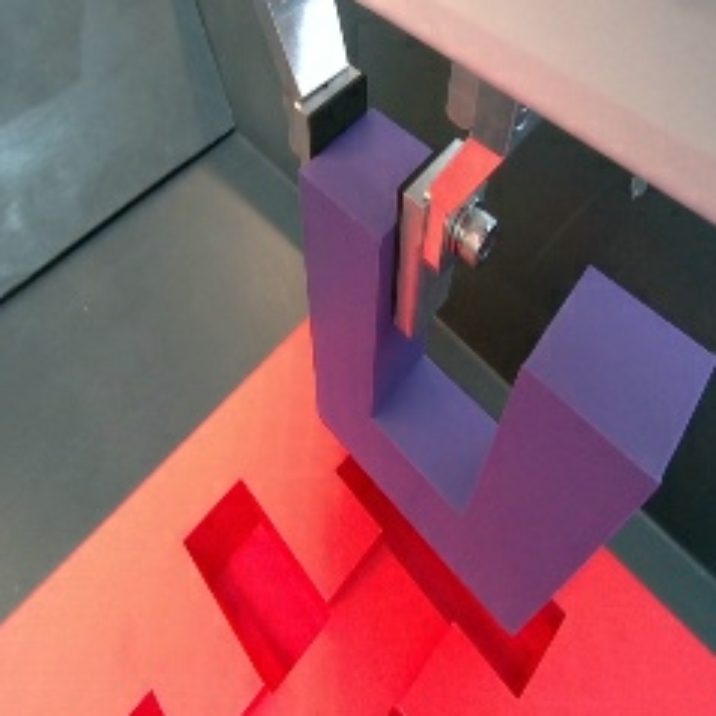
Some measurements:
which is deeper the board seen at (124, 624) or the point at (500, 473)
The board seen at (124, 624).
